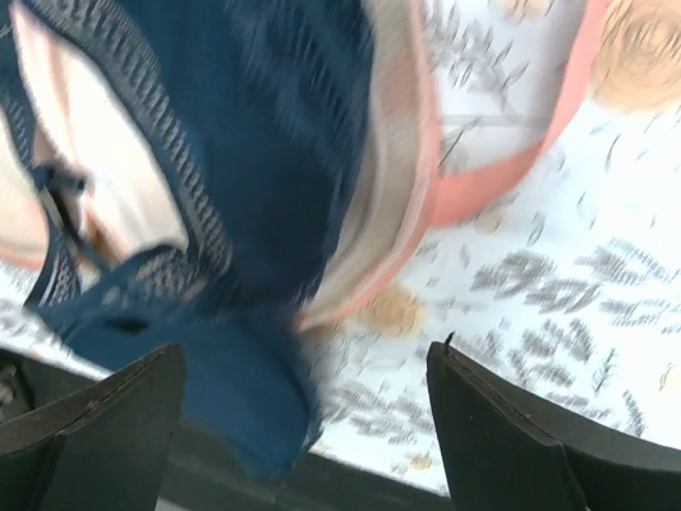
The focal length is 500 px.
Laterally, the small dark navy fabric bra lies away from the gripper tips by 2.3 cm left.
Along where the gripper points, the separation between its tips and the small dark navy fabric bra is 8.3 cm.
